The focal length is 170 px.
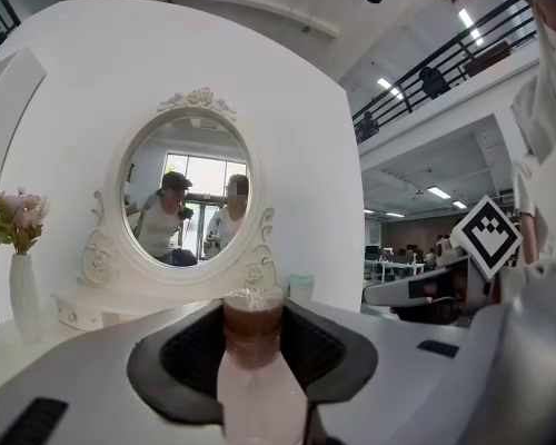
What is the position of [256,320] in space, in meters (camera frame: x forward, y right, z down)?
(0.089, -0.011, 0.057)

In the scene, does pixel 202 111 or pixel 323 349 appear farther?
pixel 202 111

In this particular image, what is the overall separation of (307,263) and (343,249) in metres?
0.201

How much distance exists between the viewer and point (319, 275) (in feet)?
2.185

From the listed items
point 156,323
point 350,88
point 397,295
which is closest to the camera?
point 156,323

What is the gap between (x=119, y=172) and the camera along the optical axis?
386 millimetres

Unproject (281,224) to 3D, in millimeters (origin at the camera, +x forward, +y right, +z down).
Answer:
(612, 14, 6)

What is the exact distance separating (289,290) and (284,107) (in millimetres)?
771

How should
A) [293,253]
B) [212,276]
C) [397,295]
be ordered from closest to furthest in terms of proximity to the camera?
[397,295] → [212,276] → [293,253]

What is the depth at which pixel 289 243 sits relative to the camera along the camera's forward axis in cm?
61.8

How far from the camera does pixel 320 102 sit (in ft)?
2.599

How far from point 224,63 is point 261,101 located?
0.283 meters

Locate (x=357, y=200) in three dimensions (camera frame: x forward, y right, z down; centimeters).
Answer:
(81.2, 39.9, -10.6)

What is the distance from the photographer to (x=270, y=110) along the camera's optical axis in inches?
25.31

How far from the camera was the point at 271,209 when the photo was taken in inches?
22.71

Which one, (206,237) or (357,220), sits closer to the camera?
(206,237)

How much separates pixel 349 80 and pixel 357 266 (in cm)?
518.2

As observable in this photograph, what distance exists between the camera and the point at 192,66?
511mm

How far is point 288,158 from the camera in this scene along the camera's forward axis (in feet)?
2.142

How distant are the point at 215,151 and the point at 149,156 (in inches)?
9.41

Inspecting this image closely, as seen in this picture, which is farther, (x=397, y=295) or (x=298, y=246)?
(x=298, y=246)

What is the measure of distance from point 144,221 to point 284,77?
934 millimetres

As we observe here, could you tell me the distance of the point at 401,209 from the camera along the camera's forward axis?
5413 millimetres
